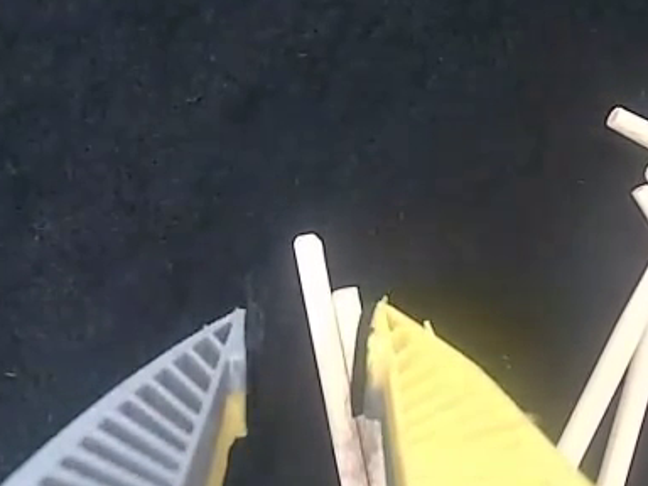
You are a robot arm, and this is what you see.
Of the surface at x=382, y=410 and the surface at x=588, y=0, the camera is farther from the surface at x=588, y=0.
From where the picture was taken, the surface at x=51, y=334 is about 15.5 cm away.
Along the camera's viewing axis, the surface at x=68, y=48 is 15.4 cm out.
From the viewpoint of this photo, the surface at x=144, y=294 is 15.7 cm away.
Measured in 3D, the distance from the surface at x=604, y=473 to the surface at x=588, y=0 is 10.4 cm.
